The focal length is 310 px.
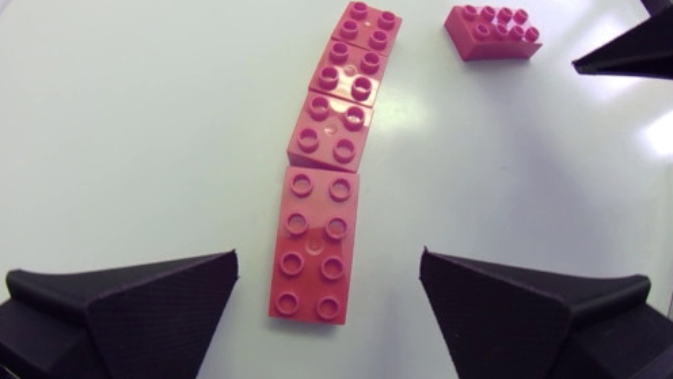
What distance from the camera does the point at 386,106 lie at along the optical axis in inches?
6.15

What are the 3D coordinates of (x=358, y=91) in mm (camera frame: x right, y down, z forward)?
(10, -43, 132)

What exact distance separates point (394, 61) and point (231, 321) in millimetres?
161

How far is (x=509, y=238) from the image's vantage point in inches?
5.78

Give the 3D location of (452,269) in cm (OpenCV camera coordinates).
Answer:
(3.6, 2.5, 9.0)

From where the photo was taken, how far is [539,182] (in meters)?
0.155

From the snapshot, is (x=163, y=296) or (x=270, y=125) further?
(x=270, y=125)

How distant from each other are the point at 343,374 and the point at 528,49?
221mm

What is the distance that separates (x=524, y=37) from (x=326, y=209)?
16.8 cm

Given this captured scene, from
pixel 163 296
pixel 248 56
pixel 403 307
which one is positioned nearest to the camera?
pixel 163 296

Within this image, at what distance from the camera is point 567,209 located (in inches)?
6.02

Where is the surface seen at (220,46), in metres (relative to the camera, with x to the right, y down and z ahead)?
(-0.068, -0.083, 0.158)

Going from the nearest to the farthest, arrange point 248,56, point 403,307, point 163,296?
1. point 163,296
2. point 403,307
3. point 248,56

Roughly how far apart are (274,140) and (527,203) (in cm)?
14.3

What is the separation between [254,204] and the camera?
14.2cm

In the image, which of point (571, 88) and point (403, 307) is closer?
point (403, 307)

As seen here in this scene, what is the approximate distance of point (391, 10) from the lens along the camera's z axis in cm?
17.1

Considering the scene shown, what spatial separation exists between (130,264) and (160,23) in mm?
153

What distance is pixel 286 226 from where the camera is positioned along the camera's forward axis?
0.389 ft

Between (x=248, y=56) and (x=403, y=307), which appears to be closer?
(x=403, y=307)

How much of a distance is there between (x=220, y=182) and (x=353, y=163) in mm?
65

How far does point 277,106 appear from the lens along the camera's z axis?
0.500 ft

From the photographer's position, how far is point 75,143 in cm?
14.0
